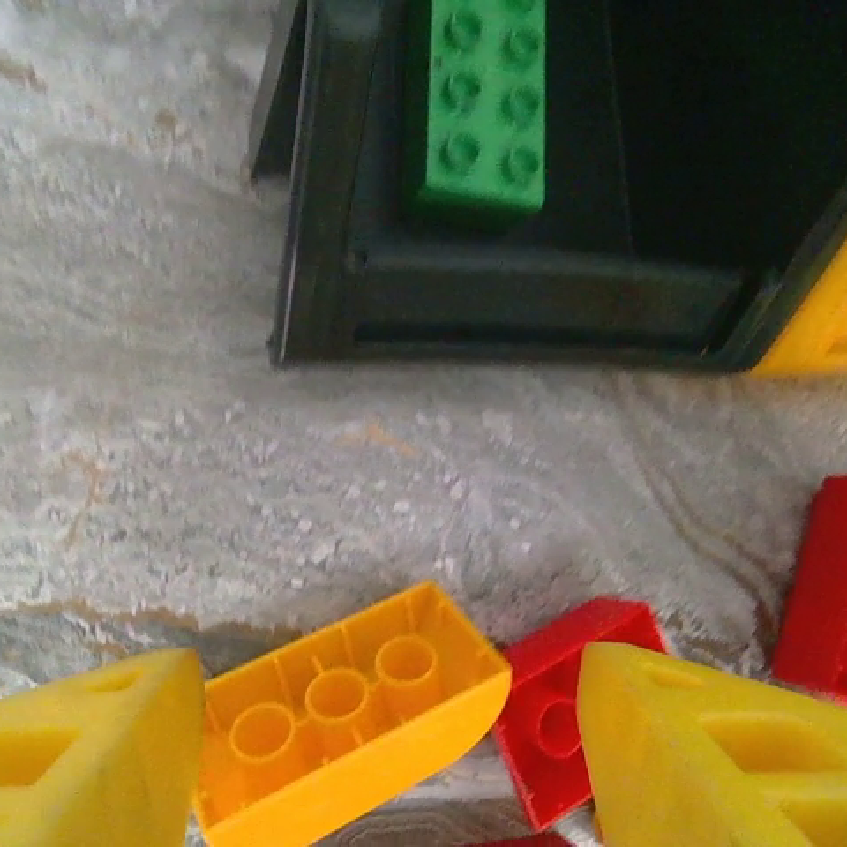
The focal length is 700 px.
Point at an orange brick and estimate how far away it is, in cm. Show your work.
Position in the image: (352, 724)
Edge pixels: (303, 638), (380, 804)
Size in the image = √((380 − 303)² + (804 − 638)²) = 183 px
Physical size ≈ 3.6 cm
Distance from the camera = focal length × physical size / size in the image = 700 × 3.6 / 183 = 13.8 cm
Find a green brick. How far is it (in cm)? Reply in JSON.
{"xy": [484, 106], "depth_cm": 16.8}
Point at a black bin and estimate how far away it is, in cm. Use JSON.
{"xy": [510, 300], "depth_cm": 14.5}
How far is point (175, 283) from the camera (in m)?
0.162
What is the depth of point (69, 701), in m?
0.074
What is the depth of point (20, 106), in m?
0.157
